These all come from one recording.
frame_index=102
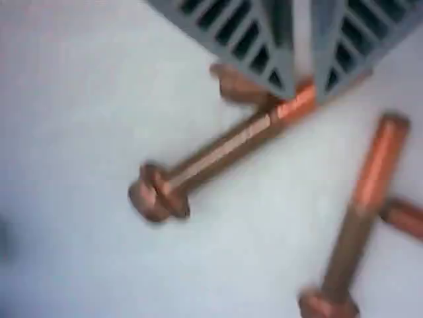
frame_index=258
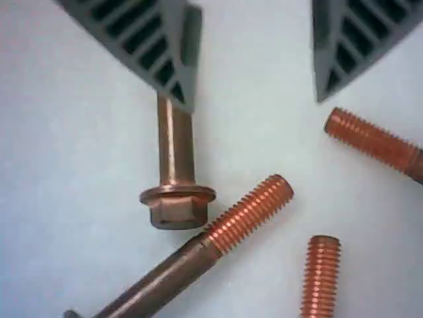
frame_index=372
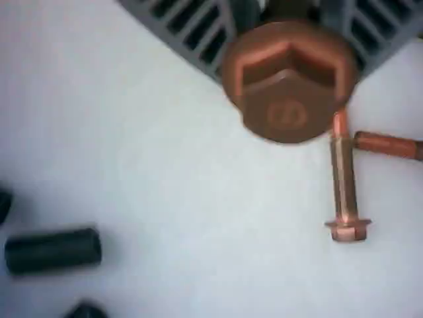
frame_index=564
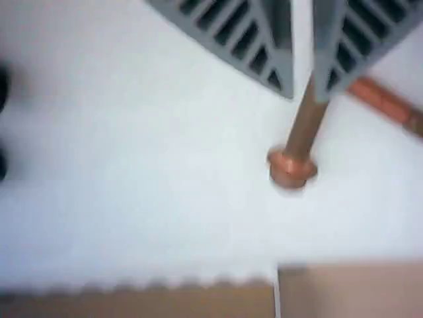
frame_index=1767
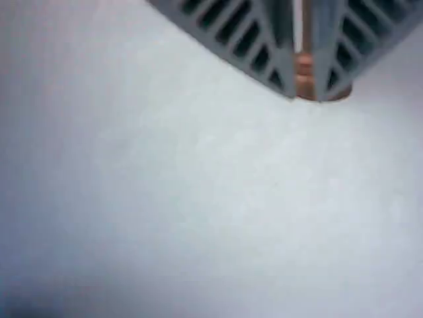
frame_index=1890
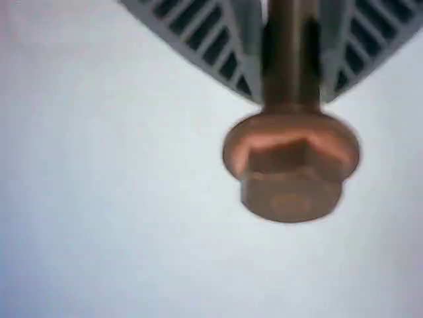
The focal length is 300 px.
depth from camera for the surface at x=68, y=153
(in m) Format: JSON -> {"result_m": 0.190}
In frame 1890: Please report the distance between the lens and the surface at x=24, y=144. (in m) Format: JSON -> {"result_m": 0.188}
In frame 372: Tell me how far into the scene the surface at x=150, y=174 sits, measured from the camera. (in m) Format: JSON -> {"result_m": 0.290}
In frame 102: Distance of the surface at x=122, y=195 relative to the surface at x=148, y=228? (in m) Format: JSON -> {"result_m": 0.026}
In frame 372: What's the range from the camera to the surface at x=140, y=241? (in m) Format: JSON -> {"result_m": 0.291}
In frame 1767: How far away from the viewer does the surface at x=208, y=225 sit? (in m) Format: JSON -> {"result_m": 0.175}
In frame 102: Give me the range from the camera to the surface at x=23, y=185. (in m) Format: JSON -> {"result_m": 0.185}
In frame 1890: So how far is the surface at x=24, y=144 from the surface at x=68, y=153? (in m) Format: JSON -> {"result_m": 0.027}
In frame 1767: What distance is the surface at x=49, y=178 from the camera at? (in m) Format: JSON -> {"result_m": 0.179}
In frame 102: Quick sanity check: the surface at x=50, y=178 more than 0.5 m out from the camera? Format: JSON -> {"result": false}
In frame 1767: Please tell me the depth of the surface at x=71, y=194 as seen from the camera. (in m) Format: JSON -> {"result_m": 0.177}
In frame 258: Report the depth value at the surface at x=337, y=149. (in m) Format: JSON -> {"result_m": 0.198}
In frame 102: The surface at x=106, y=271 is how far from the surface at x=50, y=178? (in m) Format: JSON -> {"result_m": 0.068}
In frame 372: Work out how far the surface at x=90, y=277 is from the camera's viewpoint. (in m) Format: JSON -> {"result_m": 0.289}
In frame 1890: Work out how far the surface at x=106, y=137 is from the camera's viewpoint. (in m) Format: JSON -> {"result_m": 0.185}
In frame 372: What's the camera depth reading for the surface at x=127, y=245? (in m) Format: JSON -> {"result_m": 0.291}
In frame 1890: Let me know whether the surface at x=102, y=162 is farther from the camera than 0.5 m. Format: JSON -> {"result": false}
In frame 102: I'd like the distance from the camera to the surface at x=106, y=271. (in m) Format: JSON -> {"result_m": 0.167}
